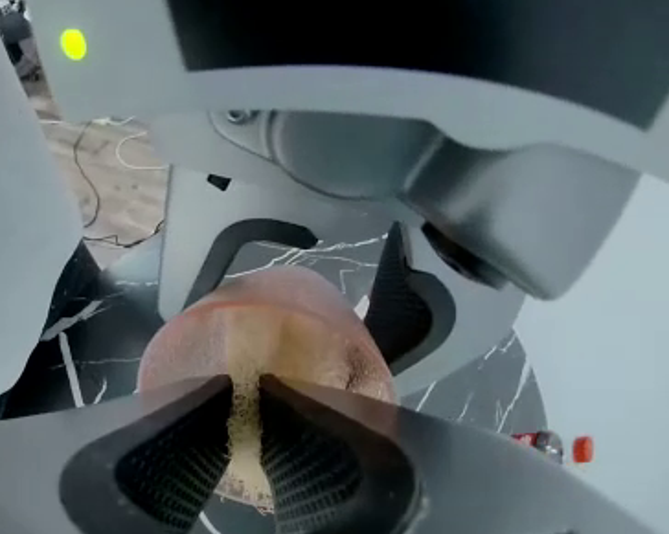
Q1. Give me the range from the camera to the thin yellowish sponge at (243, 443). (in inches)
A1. Approx. 3.2 in.

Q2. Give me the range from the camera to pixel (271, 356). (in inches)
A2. Approx. 3.5 in.

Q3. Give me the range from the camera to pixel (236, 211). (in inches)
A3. Approx. 3.5 in.

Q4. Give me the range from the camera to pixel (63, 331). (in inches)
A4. Approx. 7.5 in.

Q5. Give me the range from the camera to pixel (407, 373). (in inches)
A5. Approx. 5.1 in.

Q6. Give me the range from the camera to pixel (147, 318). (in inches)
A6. Approx. 9.6 in.

